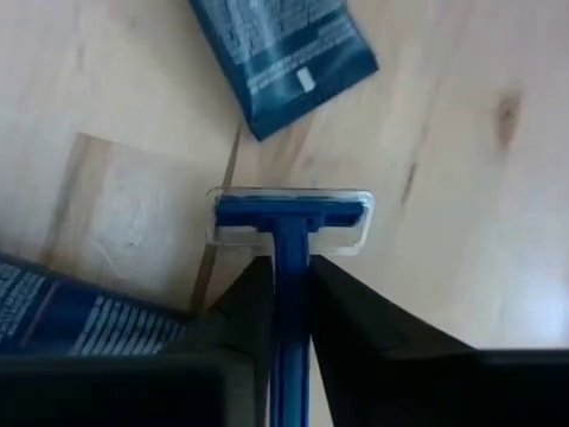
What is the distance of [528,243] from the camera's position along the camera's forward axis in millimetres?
132

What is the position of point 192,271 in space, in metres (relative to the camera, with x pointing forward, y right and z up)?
(0.110, -0.027, -0.017)

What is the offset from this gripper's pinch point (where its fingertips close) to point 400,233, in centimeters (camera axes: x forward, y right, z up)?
(1.4, 3.3, 1.2)

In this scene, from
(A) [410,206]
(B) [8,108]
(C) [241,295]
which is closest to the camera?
(C) [241,295]

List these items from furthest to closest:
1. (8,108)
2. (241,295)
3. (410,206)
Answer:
(410,206) → (8,108) → (241,295)

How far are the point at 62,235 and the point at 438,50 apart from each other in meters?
0.13

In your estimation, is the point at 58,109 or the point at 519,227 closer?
the point at 58,109

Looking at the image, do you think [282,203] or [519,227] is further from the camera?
[519,227]

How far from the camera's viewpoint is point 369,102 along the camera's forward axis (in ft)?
0.40

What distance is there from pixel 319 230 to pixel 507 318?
71 millimetres

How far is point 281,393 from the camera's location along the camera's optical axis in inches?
3.75

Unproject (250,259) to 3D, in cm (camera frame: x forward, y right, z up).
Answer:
(11.4, -1.0, -1.3)

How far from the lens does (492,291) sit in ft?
0.42

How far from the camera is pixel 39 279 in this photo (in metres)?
0.09

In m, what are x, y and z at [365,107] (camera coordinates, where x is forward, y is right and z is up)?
(0.122, 0.025, 0.033)

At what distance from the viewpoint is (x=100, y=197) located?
10.6 centimetres

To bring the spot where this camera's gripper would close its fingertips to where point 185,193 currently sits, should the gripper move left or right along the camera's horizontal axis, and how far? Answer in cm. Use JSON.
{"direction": "left", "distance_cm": 3.2}

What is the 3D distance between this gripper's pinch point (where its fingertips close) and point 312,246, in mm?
12

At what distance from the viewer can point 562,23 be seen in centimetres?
13.7

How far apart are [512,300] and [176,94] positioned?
125 mm

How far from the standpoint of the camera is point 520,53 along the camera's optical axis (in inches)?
5.24

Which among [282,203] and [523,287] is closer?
[282,203]

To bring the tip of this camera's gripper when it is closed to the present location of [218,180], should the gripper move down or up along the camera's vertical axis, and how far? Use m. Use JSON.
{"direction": "up", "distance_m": 0.027}

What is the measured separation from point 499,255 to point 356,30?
0.09 meters

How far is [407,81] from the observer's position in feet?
0.41

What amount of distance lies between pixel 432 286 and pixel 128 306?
91mm
